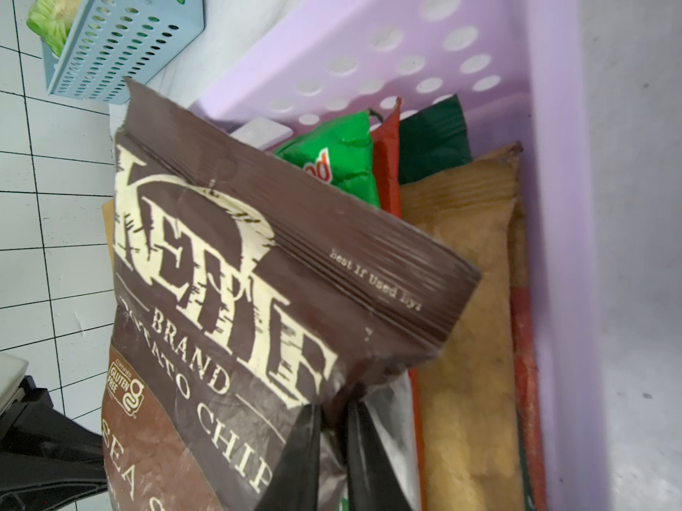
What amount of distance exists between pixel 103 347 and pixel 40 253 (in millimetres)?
184

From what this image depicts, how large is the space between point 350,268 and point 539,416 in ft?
0.327

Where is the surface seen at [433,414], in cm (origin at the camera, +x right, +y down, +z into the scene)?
(3.3, 5.3, 10.4)

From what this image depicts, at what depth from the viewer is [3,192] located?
41.0 cm

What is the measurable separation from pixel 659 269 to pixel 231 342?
0.476ft

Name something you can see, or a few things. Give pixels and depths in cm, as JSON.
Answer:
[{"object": "tan bag", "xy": [474, 366], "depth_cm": 10.1}, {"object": "dark green bag", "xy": [432, 141], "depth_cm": 11.3}, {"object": "bright green bag", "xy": [333, 163], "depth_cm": 9.4}]

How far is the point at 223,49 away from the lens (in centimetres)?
24.6

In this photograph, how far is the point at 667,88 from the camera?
3.66 inches

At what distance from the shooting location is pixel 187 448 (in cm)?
11.3

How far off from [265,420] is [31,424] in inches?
9.62

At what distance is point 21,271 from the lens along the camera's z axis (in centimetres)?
42.9

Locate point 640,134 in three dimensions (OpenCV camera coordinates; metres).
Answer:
(0.099, -0.037, 0.097)

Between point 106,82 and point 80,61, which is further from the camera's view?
point 106,82

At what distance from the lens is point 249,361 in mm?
93

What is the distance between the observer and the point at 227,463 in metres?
0.098

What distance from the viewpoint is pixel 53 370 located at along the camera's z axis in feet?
1.528

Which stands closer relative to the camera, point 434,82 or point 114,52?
point 434,82

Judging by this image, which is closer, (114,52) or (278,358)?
(278,358)
